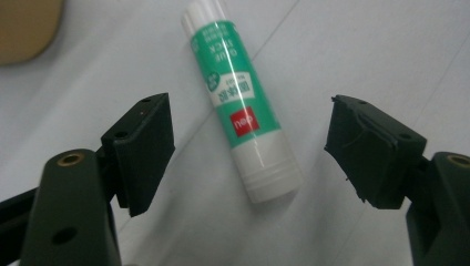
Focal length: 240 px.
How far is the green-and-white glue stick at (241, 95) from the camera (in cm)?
10.8
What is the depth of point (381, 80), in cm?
13.3
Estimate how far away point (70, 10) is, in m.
0.14
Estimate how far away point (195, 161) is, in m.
0.12
